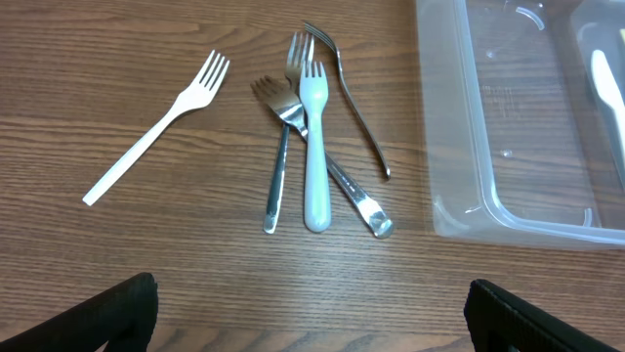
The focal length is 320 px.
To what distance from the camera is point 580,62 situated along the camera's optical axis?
35.7 cm

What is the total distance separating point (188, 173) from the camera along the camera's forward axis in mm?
270

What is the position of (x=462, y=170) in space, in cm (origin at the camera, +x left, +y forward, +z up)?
(-10.5, 22.2, 0.4)

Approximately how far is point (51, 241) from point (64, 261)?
20 millimetres

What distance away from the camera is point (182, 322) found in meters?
0.230

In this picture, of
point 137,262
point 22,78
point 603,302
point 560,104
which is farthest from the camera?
point 560,104

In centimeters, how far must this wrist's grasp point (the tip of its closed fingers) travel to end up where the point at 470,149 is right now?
15.7

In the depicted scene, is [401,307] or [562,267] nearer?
[401,307]

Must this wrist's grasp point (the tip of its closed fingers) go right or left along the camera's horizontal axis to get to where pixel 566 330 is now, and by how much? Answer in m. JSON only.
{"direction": "right", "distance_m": 0.053}

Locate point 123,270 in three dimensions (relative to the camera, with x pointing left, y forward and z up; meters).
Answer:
(0.144, 0.238, -0.071)

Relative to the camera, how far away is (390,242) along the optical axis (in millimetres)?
266

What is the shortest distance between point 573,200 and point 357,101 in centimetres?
22.5

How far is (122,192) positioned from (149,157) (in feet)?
0.116

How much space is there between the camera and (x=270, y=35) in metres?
0.331

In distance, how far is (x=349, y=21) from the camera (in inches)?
13.73

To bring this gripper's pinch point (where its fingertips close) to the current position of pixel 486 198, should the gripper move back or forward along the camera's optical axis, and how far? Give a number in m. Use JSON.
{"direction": "forward", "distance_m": 0.089}

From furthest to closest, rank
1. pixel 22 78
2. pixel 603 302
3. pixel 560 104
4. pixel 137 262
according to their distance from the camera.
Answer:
pixel 560 104, pixel 22 78, pixel 603 302, pixel 137 262

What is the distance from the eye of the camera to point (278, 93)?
0.288 m

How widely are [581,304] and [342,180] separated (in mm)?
225

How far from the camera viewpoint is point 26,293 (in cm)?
22.7

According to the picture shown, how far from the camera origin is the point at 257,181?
273mm

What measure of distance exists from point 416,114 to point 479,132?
120mm

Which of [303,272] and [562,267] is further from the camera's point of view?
[562,267]

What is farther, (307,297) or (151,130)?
(151,130)

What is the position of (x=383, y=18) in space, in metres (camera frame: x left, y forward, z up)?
(-0.079, 0.355, 0.178)

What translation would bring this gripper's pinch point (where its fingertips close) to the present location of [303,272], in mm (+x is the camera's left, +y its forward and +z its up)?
(7, 156, -42)

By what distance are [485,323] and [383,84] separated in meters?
0.273
